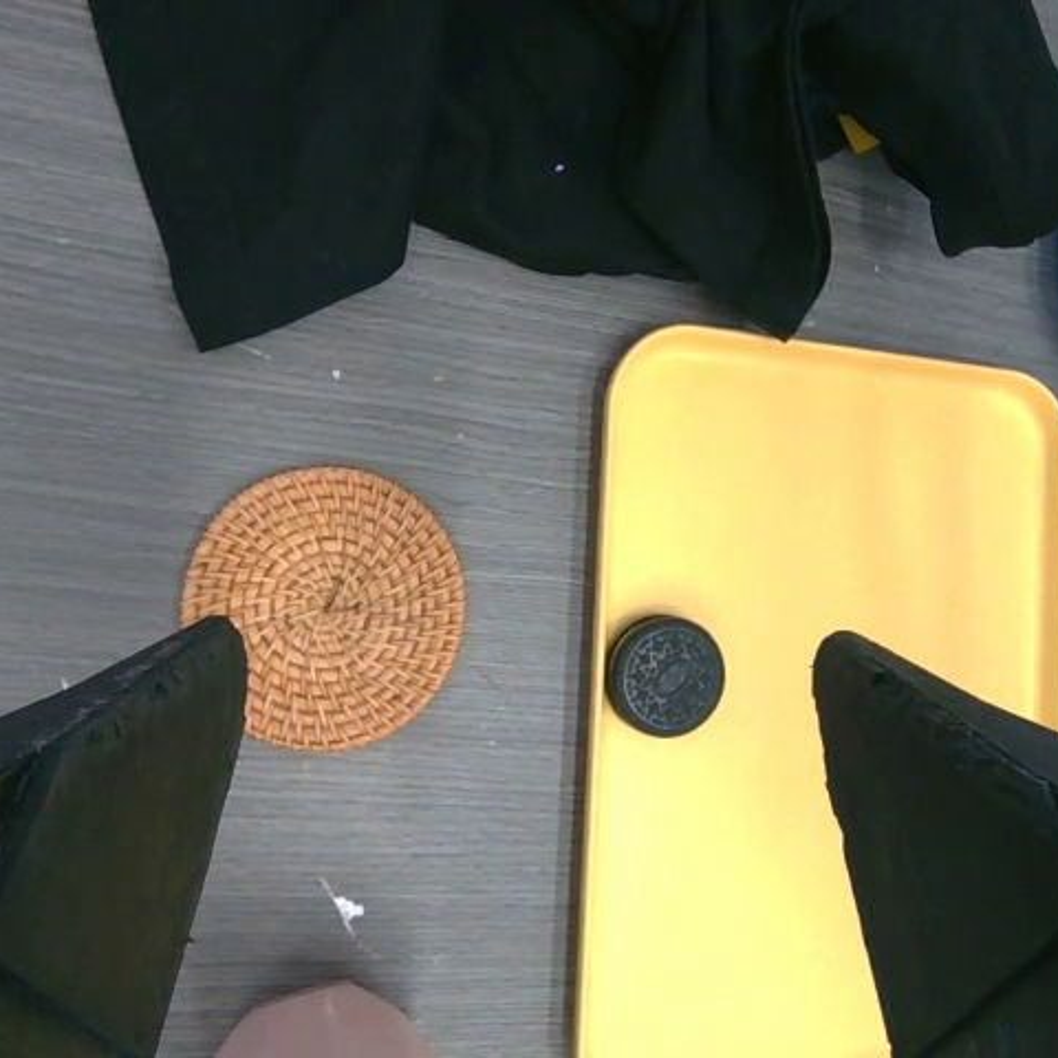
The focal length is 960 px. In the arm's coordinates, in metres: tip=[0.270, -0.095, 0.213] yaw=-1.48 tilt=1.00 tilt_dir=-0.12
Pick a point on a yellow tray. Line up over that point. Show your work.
Yellow tray: at (834, 494)
Spot straight below the gripper: (357, 635)
Error right in the picture ≈ 0.193 m
Error up in the picture ≈ 0.057 m
Picture right, in the arm's axes = (cos(yaw), sin(yaw)) = (cos(-1.48), sin(-1.48)) = (0.091, -0.996)
Picture up, in the arm's axes = (-sin(yaw), cos(yaw)) = (0.996, 0.091)
Move = error right × picture right + error up × picture up = 0.193 × (0.091, -0.996) + 0.057 × (0.996, 0.091) = (0.074, -0.187) m
Target = tip + move = (0.270, -0.095) + (0.074, -0.187) = (0.344, -0.282) m
Length of the move = √(0.074² + (-0.187)²) = 0.201 m
Lined up before moving (within 0.02 m)? 0.201 ≥ 0.02, so no
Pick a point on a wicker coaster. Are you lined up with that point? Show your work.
Wicker coaster: at (329, 567)
Spot straight below the gripper: (357, 635)
Error right in the picture ≈ -0.010 m
Error up in the picture ≈ 0.023 m
Picture right, in the arm's axes = (cos(yaw), sin(yaw)) = (cos(-1.48), sin(-1.48)) = (0.091, -0.996)
Picture up, in the arm's axes = (-sin(yaw), cos(yaw)) = (0.996, 0.091)
Move = error right × picture right + error up × picture up = -0.010 × (0.091, -0.996) + 0.023 × (0.996, 0.091) = (0.022, 0.012) m
Target = tip + move = (0.270, -0.095) + (0.022, 0.012) = (0.292, -0.083) m
Length of the move = √(0.022² + 0.012²) = 0.025 m
Lined up (within 0.02 m)? 0.025 ≥ 0.02, so no
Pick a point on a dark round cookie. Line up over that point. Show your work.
Dark round cookie: at (666, 673)
Spot straight below the gripper: (357, 635)
Error right in the picture ≈ 0.113 m
Error up in the picture ≈ -0.014 m
Picture right, in the arm's axes = (cos(yaw), sin(yaw)) = (cos(-1.48), sin(-1.48)) = (0.091, -0.996)
Picture up, in the arm's axes = (-sin(yaw), cos(yaw)) = (0.996, 0.091)
Move = error right × picture right + error up × picture up = 0.113 × (0.091, -0.996) + (-0.014) × (0.996, 0.091) = (-0.004, -0.114) m
Target = tip + move = (0.270, -0.095) + (-0.004, -0.114) = (0.266, -0.209) m
Length of the move = √((-0.004)² + (-0.114)²) = 0.114 m
Lined up before moving (within 0.02 m)? 0.114 ≥ 0.02, so no
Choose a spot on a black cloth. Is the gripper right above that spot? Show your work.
Black cloth: at (596, 133)
Spot straight below the gripper: (357, 635)
Error right in the picture ≈ 0.078 m
Error up in the picture ≈ 0.181 m
Picture right, in the arm's axes = (cos(yaw), sin(yaw)) = (cos(-1.48), sin(-1.48)) = (0.091, -0.996)
Picture up, in the arm's axes = (-sin(yaw), cos(yaw)) = (0.996, 0.091)
Move = error right × picture right + error up × picture up = 0.078 × (0.091, -0.996) + 0.181 × (0.996, 0.091) = (0.187, -0.061) m
Target = tip + move = (0.270, -0.095) + (0.187, -0.061) = (0.457, -0.156) m
Length of the move = √(0.187² + (-0.061)²) = 0.197 m
Lined up (within 0.02 m)? 0.197 ≥ 0.02, so no
